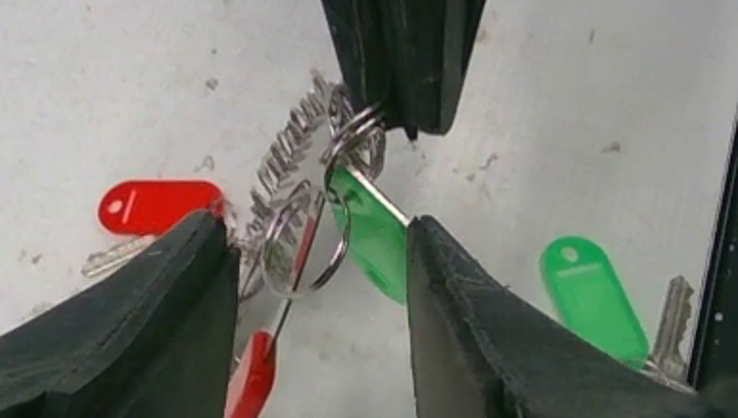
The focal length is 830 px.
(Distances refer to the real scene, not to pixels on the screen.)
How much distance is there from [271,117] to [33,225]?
9.8 centimetres

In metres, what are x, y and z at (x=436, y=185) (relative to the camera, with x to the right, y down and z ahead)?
(0.024, -0.009, 0.298)

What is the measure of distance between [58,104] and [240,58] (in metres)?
0.078

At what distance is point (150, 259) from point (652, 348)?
0.192 m

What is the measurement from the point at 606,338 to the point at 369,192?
0.127m

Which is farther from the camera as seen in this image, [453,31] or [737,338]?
[737,338]

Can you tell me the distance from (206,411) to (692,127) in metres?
0.225

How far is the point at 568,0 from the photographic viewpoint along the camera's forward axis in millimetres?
328

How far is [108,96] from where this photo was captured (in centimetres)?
33.3

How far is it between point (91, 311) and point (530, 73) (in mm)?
245

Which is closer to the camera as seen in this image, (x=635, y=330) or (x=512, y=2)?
(x=635, y=330)

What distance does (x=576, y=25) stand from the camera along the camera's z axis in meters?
0.321

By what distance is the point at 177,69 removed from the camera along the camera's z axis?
0.335 m

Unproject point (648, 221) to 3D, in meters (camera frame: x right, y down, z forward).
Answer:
(0.093, 0.004, 0.282)

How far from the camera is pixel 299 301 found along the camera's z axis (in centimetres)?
28.3

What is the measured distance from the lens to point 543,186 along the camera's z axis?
0.292 meters

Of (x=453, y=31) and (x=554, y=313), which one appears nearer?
(x=453, y=31)

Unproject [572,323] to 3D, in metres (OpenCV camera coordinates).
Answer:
(0.063, 0.035, 0.266)

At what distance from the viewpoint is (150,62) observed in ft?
1.112

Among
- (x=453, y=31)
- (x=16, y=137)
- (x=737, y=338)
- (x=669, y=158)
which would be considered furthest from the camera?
(x=16, y=137)

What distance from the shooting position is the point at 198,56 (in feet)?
1.107

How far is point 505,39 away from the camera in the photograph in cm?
32.3

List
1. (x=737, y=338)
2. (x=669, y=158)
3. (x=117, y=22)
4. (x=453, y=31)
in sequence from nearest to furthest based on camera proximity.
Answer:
(x=453, y=31) < (x=737, y=338) < (x=669, y=158) < (x=117, y=22)
